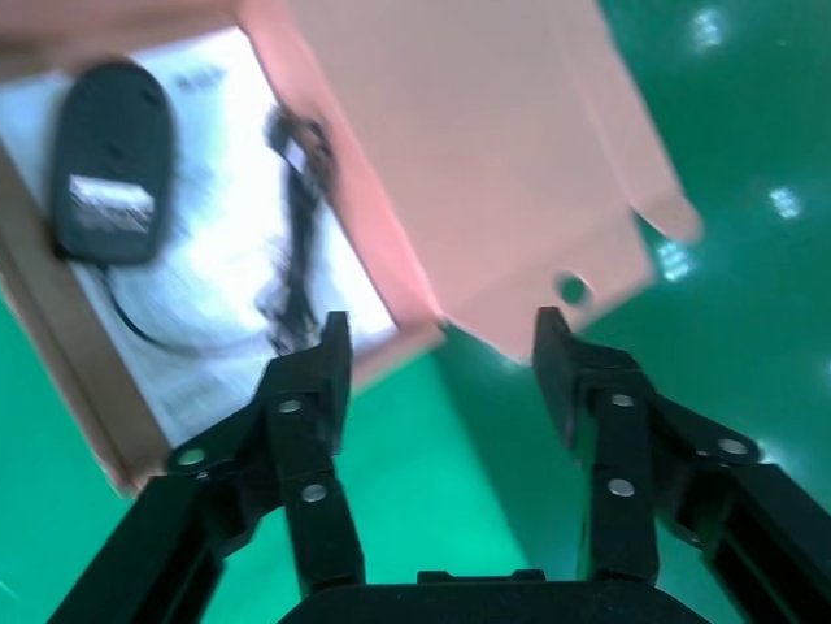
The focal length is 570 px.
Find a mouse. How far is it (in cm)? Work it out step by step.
Pixel: (113, 155)
Opposite edges: (102, 268), (123, 60)
Span in pixels = √((123 − 102)² + (268 − 60)²) = 209 px
Actual span ≈ 11.8 cm
Depth = focal length × actual span / span in pixels = 570 × 11.8 / 209 = 32.2 cm
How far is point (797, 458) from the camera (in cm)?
55.3
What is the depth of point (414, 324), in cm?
35.5
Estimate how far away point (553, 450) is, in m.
0.42
